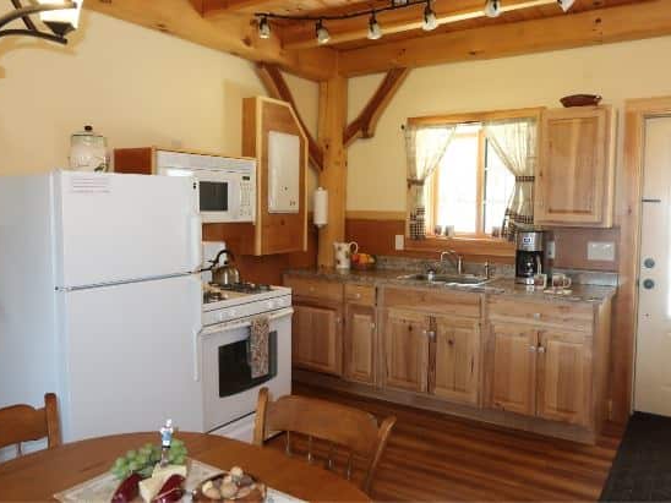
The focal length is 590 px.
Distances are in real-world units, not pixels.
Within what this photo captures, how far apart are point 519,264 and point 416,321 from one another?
32.1 inches

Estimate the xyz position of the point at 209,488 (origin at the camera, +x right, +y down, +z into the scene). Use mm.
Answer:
(-278, 527, 1309)

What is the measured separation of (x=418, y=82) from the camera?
189 inches

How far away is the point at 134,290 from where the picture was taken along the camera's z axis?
2.69 meters

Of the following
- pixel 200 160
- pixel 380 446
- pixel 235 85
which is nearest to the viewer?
pixel 380 446

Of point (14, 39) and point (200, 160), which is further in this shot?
point (200, 160)

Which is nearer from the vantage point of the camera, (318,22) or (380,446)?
(380,446)

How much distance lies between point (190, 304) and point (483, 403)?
6.83 ft

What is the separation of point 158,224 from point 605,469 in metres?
2.74

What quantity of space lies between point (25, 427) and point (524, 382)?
2935 millimetres

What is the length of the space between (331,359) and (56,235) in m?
2.56

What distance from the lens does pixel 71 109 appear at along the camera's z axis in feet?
10.5

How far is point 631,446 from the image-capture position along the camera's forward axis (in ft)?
11.8

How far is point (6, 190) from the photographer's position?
8.46 feet

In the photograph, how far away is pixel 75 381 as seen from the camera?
96.1 inches

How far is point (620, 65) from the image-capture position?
13.1 ft

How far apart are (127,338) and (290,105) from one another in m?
2.46

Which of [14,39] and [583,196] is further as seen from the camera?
[583,196]

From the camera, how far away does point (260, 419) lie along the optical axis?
187 cm

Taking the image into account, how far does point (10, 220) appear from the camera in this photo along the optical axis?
8.43 ft

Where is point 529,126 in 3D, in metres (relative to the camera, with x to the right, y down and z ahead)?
(1.39, -0.90, 4.28)

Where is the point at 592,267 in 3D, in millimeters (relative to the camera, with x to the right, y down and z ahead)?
(1767, 110, 4122)

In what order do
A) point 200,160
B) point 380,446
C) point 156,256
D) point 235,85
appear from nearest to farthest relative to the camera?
1. point 380,446
2. point 156,256
3. point 200,160
4. point 235,85
